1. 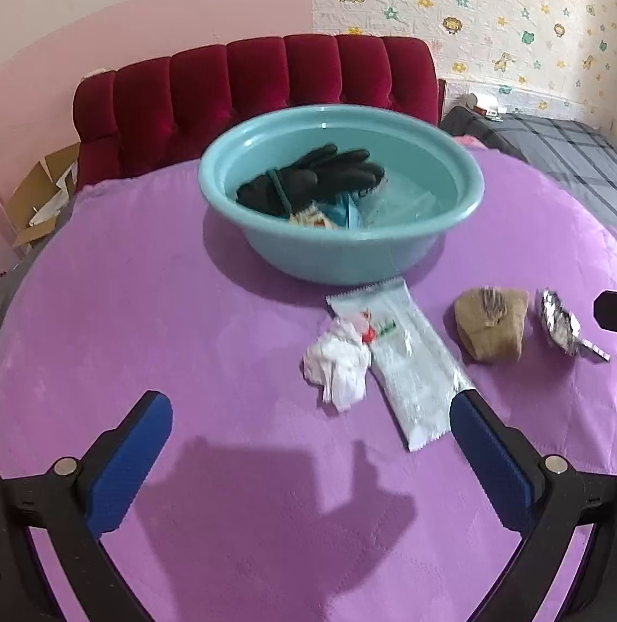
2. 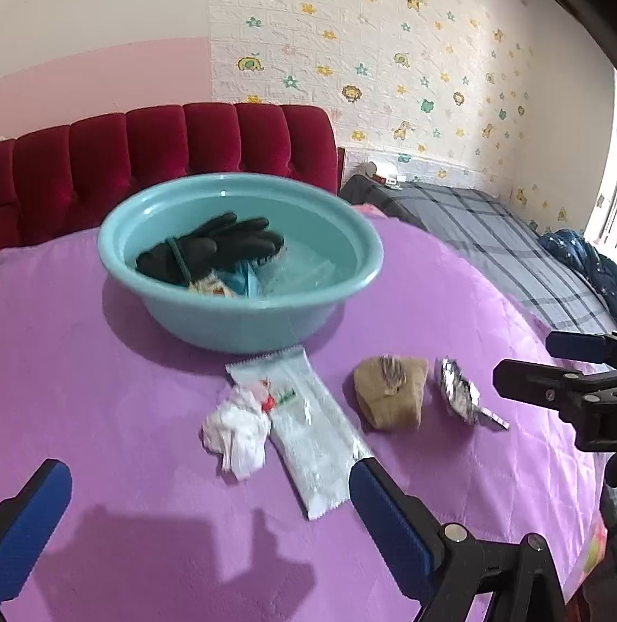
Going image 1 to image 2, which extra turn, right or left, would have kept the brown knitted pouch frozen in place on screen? Left
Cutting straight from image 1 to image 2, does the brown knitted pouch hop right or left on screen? Left
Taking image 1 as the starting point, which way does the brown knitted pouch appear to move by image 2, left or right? Left
